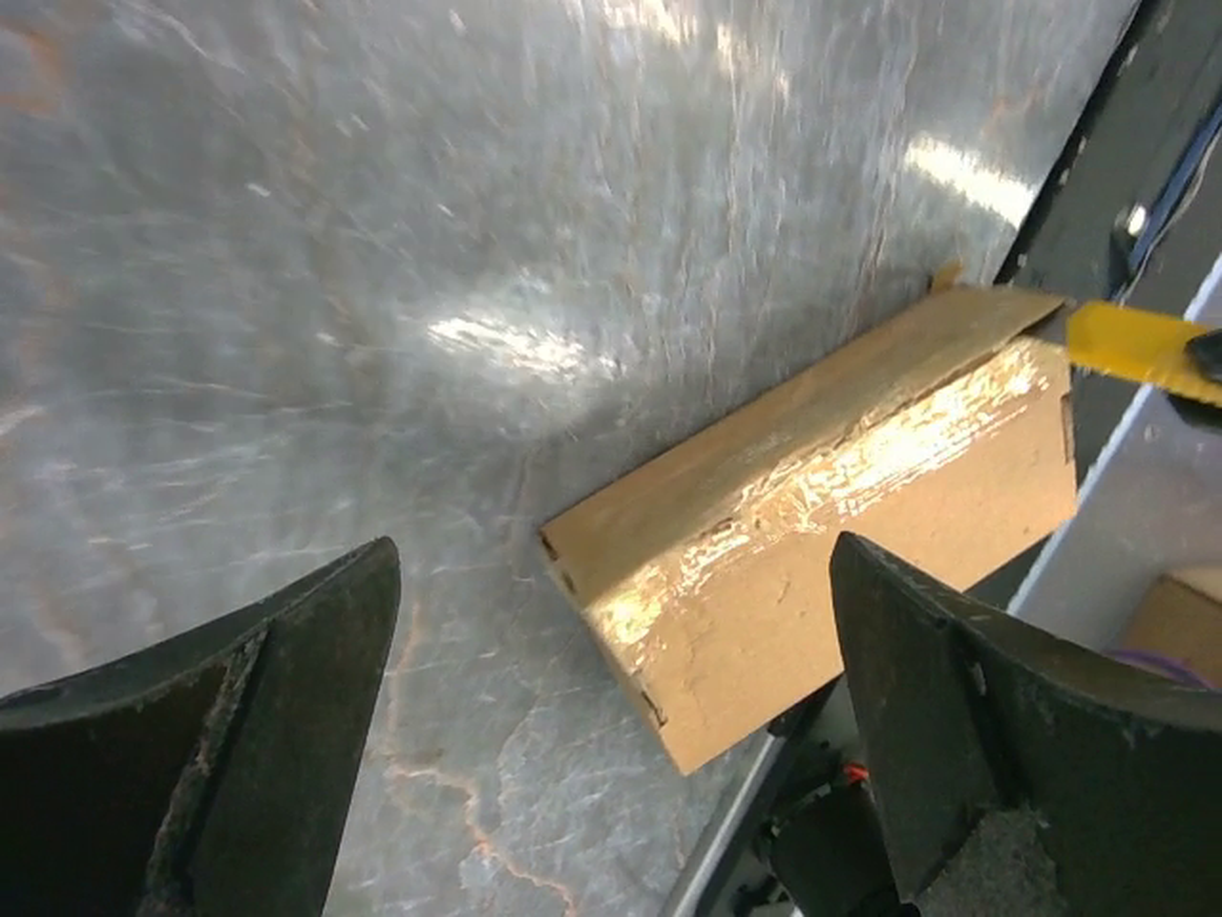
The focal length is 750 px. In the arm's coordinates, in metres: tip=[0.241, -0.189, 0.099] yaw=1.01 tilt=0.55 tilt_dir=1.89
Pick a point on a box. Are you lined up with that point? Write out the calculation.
Box: pixel (923, 440)
Spot straight below the gripper: (503, 392)
Gap right in the image ≈ 0.124 m
Gap up in the image ≈ -0.018 m
Image right, in the arm's axes = (cos(yaw), sin(yaw)) = (cos(1.01), sin(1.01)) = (0.532, 0.847)
Image up, in the arm's axes = (-sin(yaw), cos(yaw)) = (-0.847, 0.532)
Move = gap right × image right + gap up × image up = 0.124 × (0.532, 0.847) + (-0.018) × (-0.847, 0.532) = (0.081, 0.095) m
Target = tip + move = (0.241, -0.189) + (0.081, 0.095) = (0.322, -0.094) m
Length of the move = √(0.081² + 0.095²) = 0.125 m
Lined up (within 0.02 m)? 0.125 ≥ 0.02, so no
